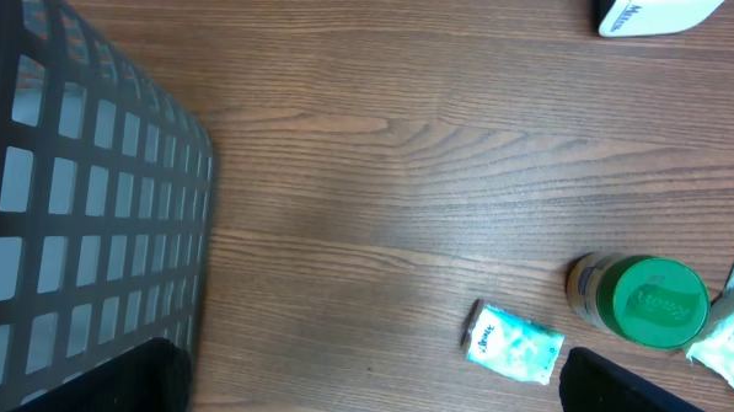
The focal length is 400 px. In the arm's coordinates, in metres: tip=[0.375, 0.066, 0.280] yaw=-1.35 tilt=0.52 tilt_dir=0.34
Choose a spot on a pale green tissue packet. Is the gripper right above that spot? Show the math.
Pale green tissue packet: pixel (727, 348)
Going straight down, the gripper lands at: (390, 275)
Offset right in the picture ≈ 0.282 m
Offset up in the picture ≈ -0.055 m
Picture right, in the arm's axes = (cos(yaw), sin(yaw)) = (cos(-1.35), sin(-1.35)) = (0.219, -0.976)
Picture up, in the arm's axes = (-sin(yaw), cos(yaw)) = (0.976, 0.219)
Move = offset right × picture right + offset up × picture up = 0.282 × (0.219, -0.976) + (-0.055) × (0.976, 0.219) = (0.008, -0.287) m
New position = tip + move = (0.375, 0.066) + (0.008, -0.287) = (0.383, -0.221) m
Length of the move = √(0.008² + (-0.287)²) = 0.287 m
Lined up (within 0.02 m)? 0.287 ≥ 0.02, so no
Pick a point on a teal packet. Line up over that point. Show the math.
Teal packet: pixel (510, 344)
Going straight down, the gripper lands at: (390, 275)
Offset right in the picture ≈ 0.105 m
Offset up in the picture ≈ -0.056 m
Picture right, in the arm's axes = (cos(yaw), sin(yaw)) = (cos(-1.35), sin(-1.35)) = (0.219, -0.976)
Picture up, in the arm's axes = (-sin(yaw), cos(yaw)) = (0.976, 0.219)
Move = offset right × picture right + offset up × picture up = 0.105 × (0.219, -0.976) + (-0.056) × (0.976, 0.219) = (-0.032, -0.115) m
New position = tip + move = (0.375, 0.066) + (-0.032, -0.115) = (0.343, -0.049) m
Length of the move = √((-0.032)² + (-0.115)²) = 0.119 m
Lined up to begin with (within 0.02 m)? 0.119 ≥ 0.02, so no
